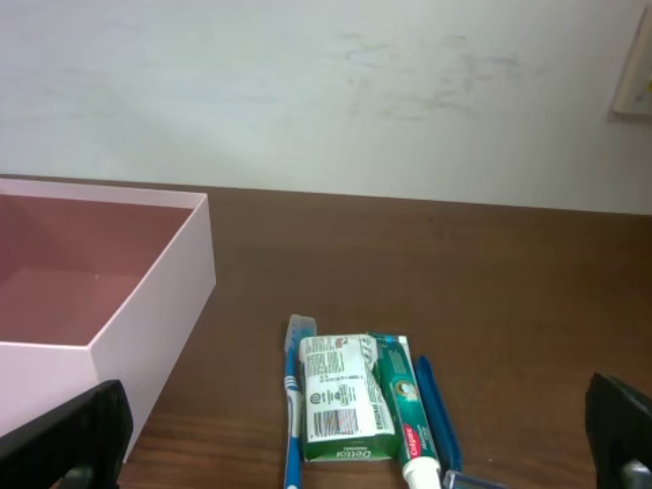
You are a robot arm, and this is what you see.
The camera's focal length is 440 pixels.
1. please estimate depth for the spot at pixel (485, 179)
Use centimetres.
The spot at pixel (485, 179) sits about 60.7 centimetres away.
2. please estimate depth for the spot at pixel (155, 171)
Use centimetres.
The spot at pixel (155, 171) sits about 62.6 centimetres away.
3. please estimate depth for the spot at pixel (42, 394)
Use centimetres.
The spot at pixel (42, 394) sits about 24.0 centimetres away.
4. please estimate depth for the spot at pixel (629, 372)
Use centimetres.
The spot at pixel (629, 372) sits about 33.9 centimetres away.
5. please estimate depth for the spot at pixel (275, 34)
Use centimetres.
The spot at pixel (275, 34) sits about 52.9 centimetres away.
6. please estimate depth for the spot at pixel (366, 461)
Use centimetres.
The spot at pixel (366, 461) sits about 26.7 centimetres away.
